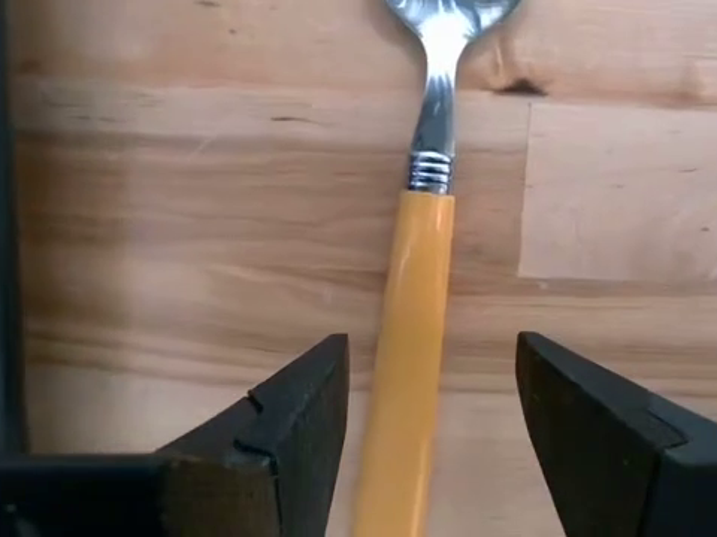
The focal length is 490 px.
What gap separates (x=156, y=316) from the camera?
0.430 feet

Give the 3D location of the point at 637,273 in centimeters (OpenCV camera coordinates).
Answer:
(7.4, 0.1, 12.3)

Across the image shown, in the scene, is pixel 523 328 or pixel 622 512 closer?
pixel 622 512

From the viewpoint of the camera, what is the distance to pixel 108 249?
13.0cm

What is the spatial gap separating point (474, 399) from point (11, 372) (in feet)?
0.363

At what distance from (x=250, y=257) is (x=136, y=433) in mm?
58

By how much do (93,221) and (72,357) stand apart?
37mm

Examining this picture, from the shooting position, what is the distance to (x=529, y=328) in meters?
0.126

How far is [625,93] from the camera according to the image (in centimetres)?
11.7

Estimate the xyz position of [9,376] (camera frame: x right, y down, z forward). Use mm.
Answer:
(-77, 24, 113)

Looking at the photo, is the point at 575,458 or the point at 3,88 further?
the point at 3,88

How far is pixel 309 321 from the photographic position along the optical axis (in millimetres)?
129

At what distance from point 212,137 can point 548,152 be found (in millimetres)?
85

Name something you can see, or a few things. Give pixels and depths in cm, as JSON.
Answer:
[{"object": "yellow-handled spoon", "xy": [413, 299], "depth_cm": 12.1}]

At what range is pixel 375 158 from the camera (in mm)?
123

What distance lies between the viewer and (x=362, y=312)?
128 mm

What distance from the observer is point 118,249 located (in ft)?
0.425

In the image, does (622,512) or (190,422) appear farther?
(190,422)
